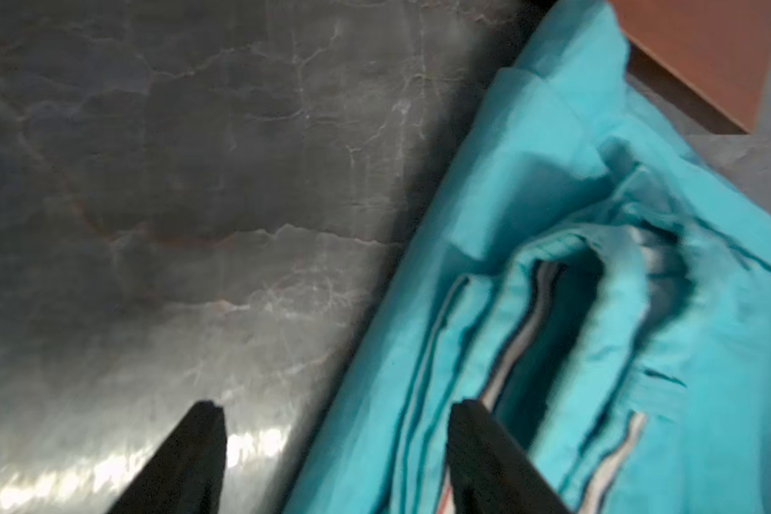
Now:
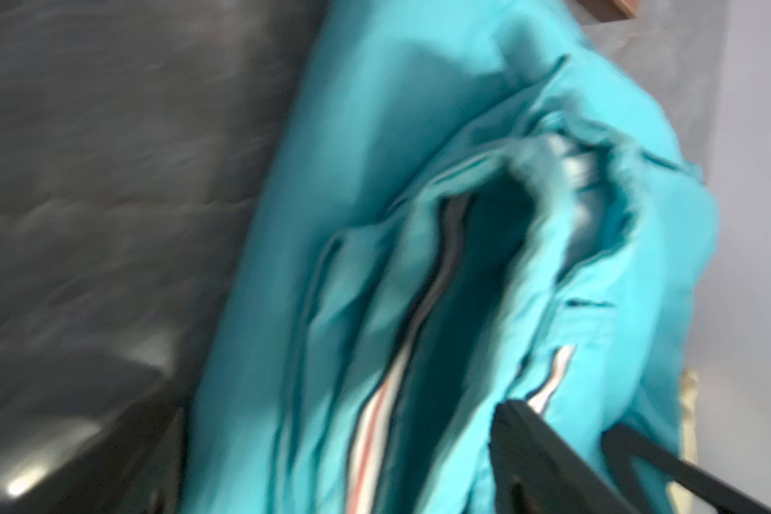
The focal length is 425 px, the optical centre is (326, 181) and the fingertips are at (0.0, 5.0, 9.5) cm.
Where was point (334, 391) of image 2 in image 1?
[447, 389]
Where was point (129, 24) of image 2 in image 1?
[346, 123]
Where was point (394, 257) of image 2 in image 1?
[497, 298]
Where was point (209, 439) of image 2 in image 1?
[357, 397]
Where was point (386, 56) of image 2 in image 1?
[511, 162]
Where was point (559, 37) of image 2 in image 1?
[662, 150]
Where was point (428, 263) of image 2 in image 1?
[522, 307]
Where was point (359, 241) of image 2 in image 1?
[477, 285]
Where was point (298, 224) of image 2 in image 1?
[436, 266]
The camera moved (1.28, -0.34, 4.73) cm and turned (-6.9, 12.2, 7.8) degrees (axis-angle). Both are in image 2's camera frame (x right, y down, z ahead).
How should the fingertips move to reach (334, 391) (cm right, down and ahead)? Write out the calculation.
Same point in image 1: (447, 389)
Lens distortion: small
With the camera's turn undone = (447, 389) rotated by (6.9, -12.2, -7.8) degrees = (371, 311)
Shift in y = 311 - 391 = -80 px
Pixels from centre = 311 - 181 = 130 px
Depth = (focal length * move down - pixels from centre * move ahead) / shift = (425 * (-0.34) - 130 * 4.73) / (-80) = (-144.5 - 614.9) / (-80) = -759.4 / (-80) = 9.5 cm
Right of the camera ~ 0.2 cm
Down from the camera ~ 4.4 cm
From the fingertips = (right, down, depth) - fingertips = (0.2, 4.4, 9.5) - (0.0, 5.0, 9.5) = (0.2, -0.6, 0.0) cm
Is that point where the fingertips would close? yes
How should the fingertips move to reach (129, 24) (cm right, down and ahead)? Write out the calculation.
Same point in image 1: (346, 123)
Lens distortion: small
With the camera's turn undone = (346, 123) rotated by (6.9, -12.2, -7.8) degrees = (242, 72)
Shift in x = 242 - 129 = 113 px
Pixels from centre = 242 - 326 = -84 px
Depth = (focal length * move right - pixels from centre * move ahead) / shift = (425 * 1.28 - (-84) * 4.73) / 113 = (544 - (-397.32)) / 113 = 941.32 / 113 = 8.3 cm
Right of the camera ~ -3.9 cm
Down from the camera ~ -2.9 cm
From the fingertips = (right, down, depth) - fingertips = (-3.9, -2.9, 8.3) - (0.0, 5.0, 9.5) = (-3.9, -7.9, -1.2) cm
Is that point where the fingertips would close? no
